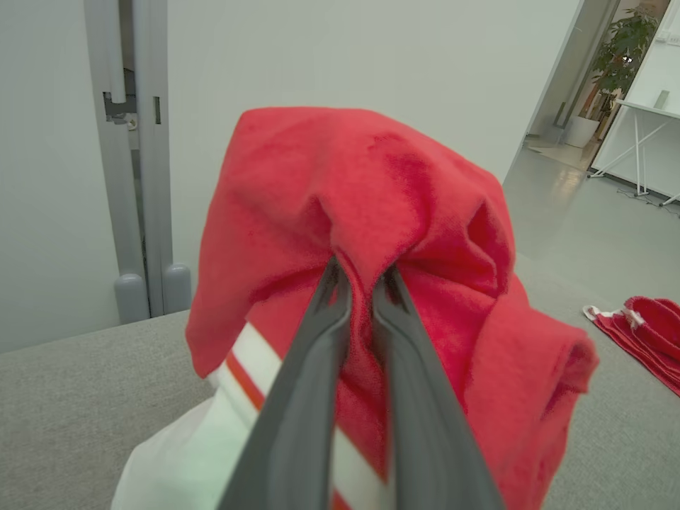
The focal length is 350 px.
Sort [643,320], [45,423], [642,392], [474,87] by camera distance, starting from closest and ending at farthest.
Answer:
[45,423] → [642,392] → [643,320] → [474,87]

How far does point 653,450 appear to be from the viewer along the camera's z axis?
0.907 ft

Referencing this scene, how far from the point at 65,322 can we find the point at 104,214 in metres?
0.182

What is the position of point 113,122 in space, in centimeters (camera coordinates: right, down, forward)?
(-27.3, -16.0, 41.5)

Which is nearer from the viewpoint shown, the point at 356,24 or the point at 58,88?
the point at 58,88

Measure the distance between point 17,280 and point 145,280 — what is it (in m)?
0.154

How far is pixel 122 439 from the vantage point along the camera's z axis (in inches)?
8.36

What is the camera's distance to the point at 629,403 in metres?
0.321

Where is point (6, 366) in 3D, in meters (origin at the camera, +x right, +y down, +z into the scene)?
(-0.241, 0.081, 0.248)

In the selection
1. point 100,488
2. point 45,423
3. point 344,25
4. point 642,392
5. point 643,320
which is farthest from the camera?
point 344,25

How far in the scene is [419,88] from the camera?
649mm

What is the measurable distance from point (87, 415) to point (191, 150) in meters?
0.365

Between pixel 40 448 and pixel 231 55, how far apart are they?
452 mm

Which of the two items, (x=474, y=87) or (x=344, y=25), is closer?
(x=344, y=25)

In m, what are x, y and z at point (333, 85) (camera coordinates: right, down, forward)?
(-0.009, -0.275, 0.549)

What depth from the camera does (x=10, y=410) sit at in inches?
8.52

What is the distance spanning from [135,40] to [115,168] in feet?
0.512

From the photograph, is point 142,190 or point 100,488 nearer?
point 100,488

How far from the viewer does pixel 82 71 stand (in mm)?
372

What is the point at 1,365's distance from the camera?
0.811ft

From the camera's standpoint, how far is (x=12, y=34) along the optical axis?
1.065 feet

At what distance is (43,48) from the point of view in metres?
0.344

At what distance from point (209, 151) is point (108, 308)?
28.8 cm
